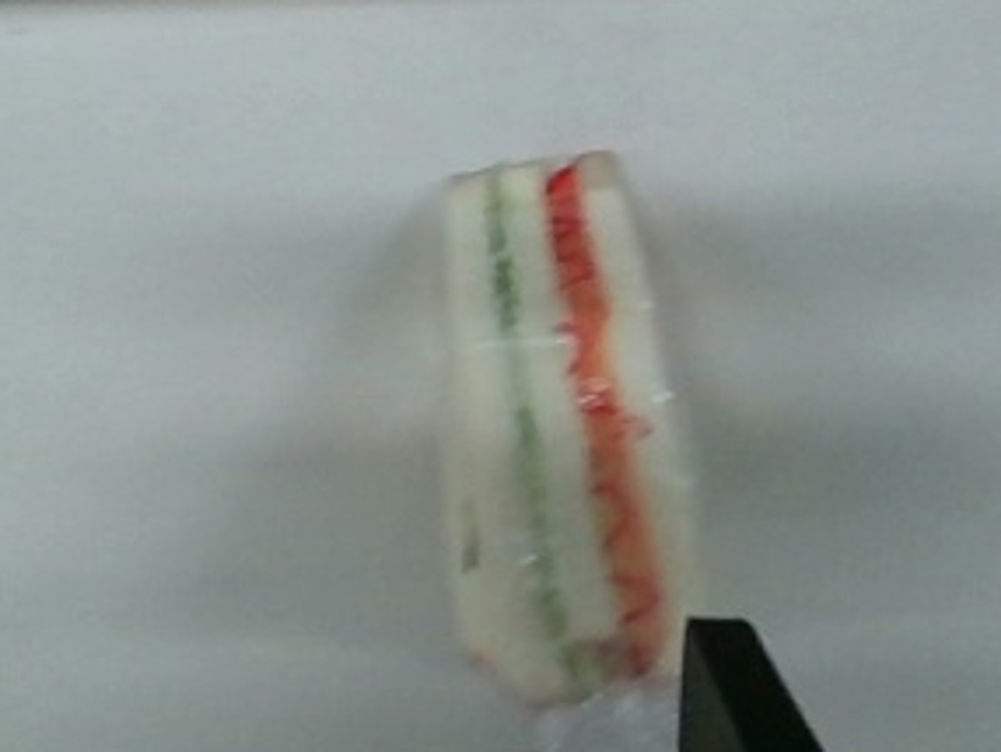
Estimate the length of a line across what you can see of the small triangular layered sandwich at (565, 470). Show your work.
Physical size ~ 14.2 cm
Opposite edges: (549, 164), (578, 702)
Size in pixels = sqrt((578 - 549)**2 + (702 - 164)**2) = 539 px
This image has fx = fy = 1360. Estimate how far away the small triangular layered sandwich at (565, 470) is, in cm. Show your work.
Depth = focal length * physical size / size in pixels = 1360 * 14.2 / 539 = 35.8 cm
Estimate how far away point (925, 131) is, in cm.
38.5
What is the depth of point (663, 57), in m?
0.38
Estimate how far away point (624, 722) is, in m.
0.41
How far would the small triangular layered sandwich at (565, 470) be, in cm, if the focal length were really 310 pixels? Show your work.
Depth = focal length * physical size / size in pixels = 310 * 14.2 / 539 = 8.2 cm
